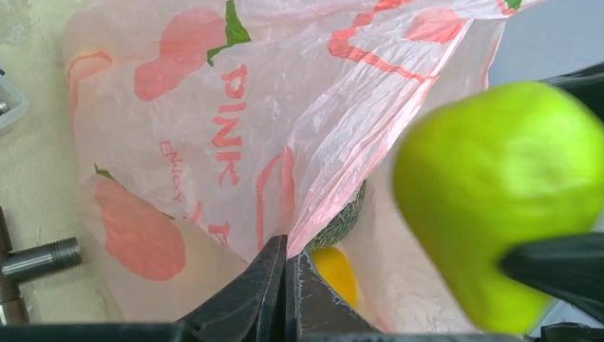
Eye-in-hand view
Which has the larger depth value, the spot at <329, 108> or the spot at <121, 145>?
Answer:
spot at <121, 145>
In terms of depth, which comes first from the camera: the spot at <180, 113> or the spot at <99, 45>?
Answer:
spot at <180, 113>
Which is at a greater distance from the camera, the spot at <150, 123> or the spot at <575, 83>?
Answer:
spot at <150, 123>
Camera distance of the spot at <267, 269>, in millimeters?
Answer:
111
